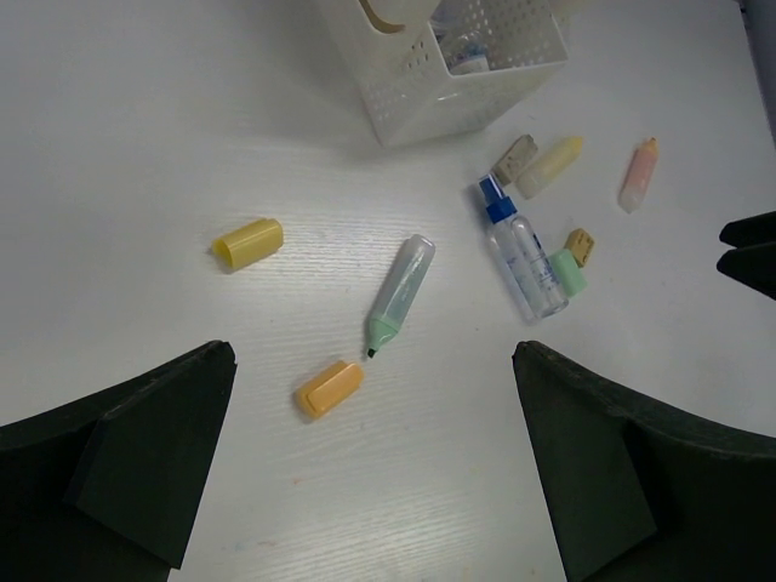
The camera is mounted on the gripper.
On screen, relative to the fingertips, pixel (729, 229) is higher.
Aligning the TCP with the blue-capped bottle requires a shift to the right.
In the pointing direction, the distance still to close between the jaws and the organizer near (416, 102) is 227 mm.
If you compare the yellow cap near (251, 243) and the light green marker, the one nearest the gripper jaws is the yellow cap.
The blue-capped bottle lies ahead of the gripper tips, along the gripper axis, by 206 mm.
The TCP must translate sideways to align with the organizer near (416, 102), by 24 mm right.
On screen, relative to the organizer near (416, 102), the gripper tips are lower.
